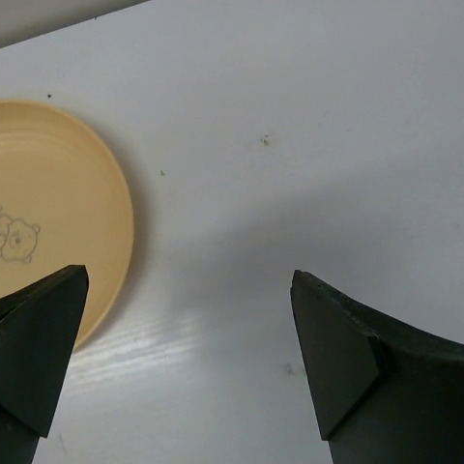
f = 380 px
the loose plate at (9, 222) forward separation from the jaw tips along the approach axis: 11 cm
